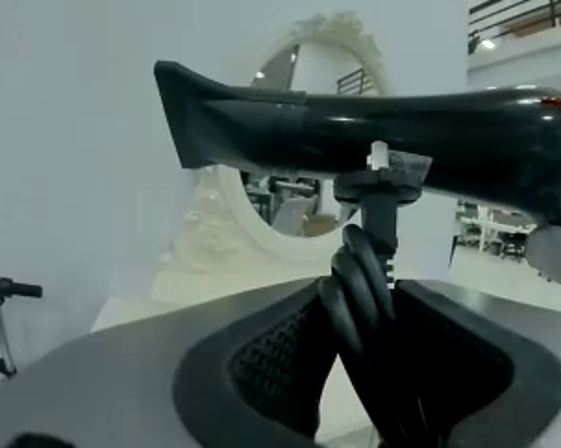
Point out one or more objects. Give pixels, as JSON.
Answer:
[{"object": "bundled black cord", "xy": [363, 293]}]

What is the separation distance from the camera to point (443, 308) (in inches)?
3.24

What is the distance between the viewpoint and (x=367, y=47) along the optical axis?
0.67m

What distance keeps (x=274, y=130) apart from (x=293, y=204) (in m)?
0.65

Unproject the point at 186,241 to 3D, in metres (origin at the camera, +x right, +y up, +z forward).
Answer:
(-0.221, -0.045, 0.691)

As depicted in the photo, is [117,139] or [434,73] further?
[434,73]

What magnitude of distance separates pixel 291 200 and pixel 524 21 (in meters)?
3.72

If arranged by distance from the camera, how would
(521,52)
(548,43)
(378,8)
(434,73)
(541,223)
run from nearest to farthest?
(541,223) < (378,8) < (434,73) < (548,43) < (521,52)

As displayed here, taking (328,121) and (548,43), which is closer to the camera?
(328,121)

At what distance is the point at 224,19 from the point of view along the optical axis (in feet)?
1.90

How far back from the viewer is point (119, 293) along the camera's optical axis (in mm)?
664

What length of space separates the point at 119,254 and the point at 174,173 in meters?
0.22

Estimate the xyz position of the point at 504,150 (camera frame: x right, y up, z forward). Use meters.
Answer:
(0.116, 0.033, 0.112)

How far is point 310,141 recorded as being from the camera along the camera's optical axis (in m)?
0.14

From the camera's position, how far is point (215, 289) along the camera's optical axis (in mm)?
722

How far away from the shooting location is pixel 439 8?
762 mm

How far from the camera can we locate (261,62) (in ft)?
2.05

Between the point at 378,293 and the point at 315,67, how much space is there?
2.479 feet
